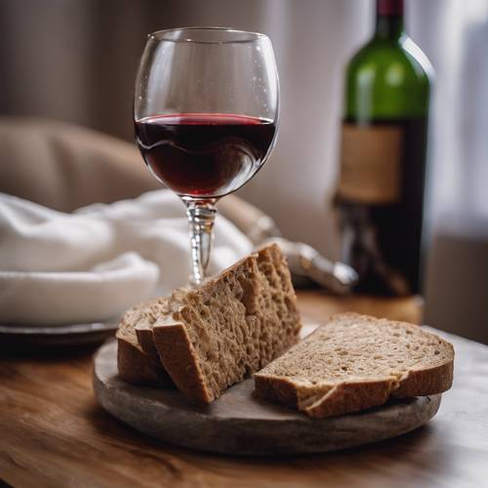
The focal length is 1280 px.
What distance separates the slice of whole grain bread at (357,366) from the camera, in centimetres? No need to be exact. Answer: Approximately 73 cm.
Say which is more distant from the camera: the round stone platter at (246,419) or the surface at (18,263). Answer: Farther: the surface at (18,263)
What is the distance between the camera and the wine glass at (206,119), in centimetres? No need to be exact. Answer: Estimated at 75 cm.
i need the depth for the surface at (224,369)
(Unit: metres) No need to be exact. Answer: Close to 0.72 m.
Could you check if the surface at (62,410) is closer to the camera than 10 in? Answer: No
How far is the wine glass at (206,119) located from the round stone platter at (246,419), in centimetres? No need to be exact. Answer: Approximately 18 cm.
